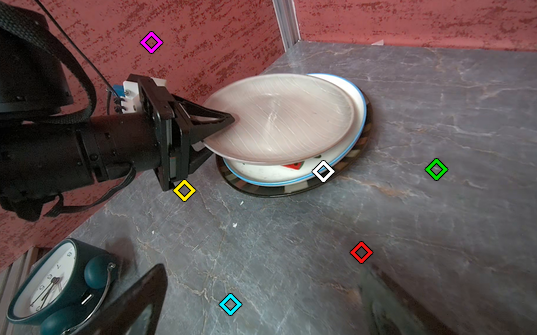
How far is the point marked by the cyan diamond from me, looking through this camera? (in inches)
7.7
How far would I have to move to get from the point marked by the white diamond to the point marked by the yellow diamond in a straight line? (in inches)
8.8
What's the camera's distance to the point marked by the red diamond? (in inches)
7.4
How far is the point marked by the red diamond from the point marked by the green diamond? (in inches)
4.4
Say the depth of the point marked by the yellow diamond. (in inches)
12.5
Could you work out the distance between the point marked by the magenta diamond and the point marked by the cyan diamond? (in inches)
16.8
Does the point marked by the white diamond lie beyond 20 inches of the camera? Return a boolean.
false
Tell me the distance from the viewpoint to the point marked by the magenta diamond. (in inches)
14.2
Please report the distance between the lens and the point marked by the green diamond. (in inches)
8.2
